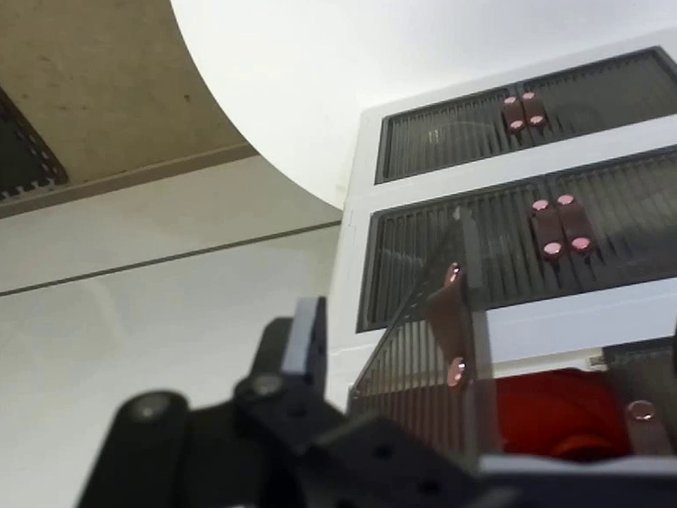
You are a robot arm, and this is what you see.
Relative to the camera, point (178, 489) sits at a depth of 93 millimetres.
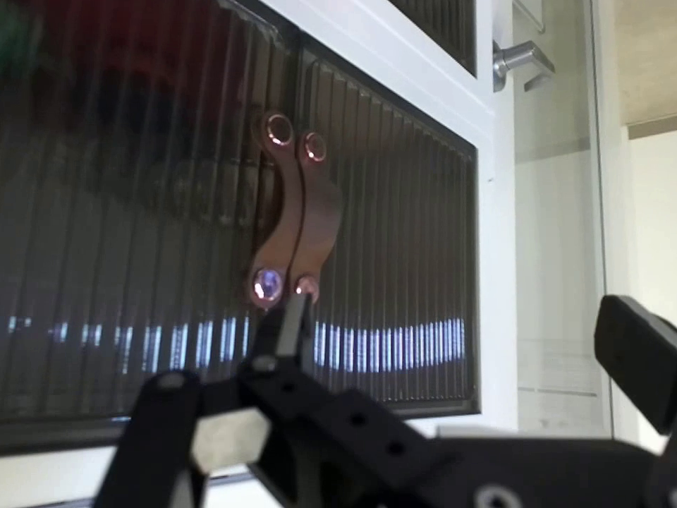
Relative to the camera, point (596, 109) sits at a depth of 1392 millimetres.
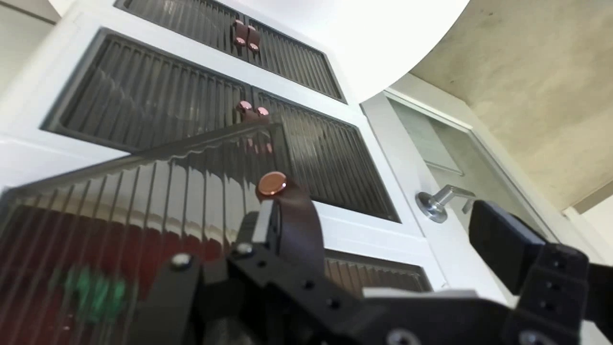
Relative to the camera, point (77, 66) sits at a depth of 362 millimetres.
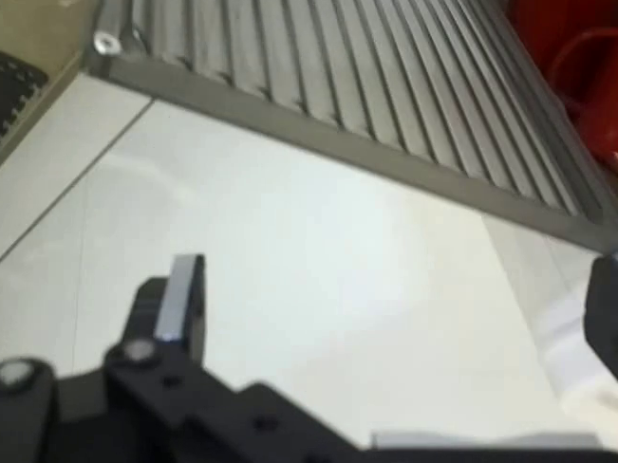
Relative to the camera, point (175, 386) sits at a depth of 107 millimetres.
